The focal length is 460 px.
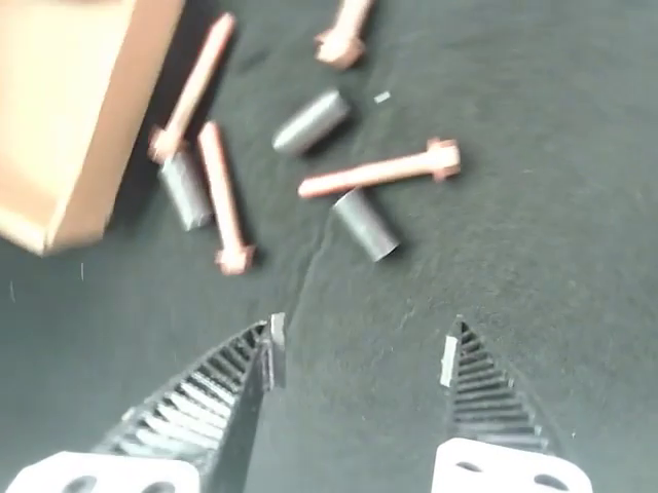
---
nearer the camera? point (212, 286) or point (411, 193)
Point (411, 193) is closest.
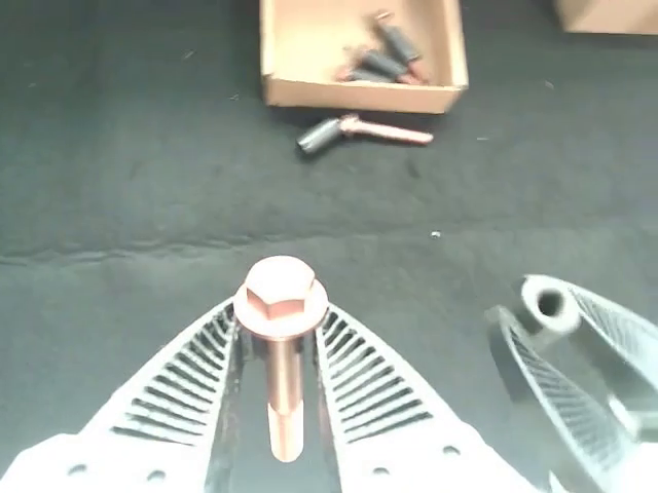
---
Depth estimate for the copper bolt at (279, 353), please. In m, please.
Somewhere near 0.118 m.
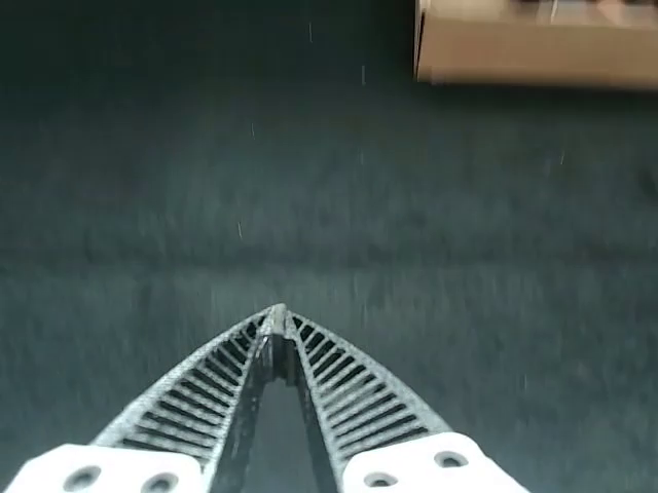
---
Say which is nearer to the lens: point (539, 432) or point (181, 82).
Closer: point (539, 432)
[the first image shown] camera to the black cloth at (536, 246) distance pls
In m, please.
It's about 0.216 m away.
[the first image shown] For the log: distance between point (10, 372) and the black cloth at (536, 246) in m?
Best guess: 0.322 m.
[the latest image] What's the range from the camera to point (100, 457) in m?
0.073 m from the camera.
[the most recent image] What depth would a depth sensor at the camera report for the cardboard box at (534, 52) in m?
Approximately 0.238 m.
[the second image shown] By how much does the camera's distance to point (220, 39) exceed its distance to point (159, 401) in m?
0.322 m more distance.
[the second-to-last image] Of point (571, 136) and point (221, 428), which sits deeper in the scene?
The more distant is point (571, 136).
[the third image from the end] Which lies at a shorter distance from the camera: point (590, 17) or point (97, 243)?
Point (590, 17), by the look of it.
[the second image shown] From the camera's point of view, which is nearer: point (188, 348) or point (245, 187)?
The nearer one is point (188, 348).
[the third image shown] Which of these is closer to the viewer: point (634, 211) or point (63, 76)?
That would be point (634, 211).
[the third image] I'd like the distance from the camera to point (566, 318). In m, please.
Estimated at 0.187 m.
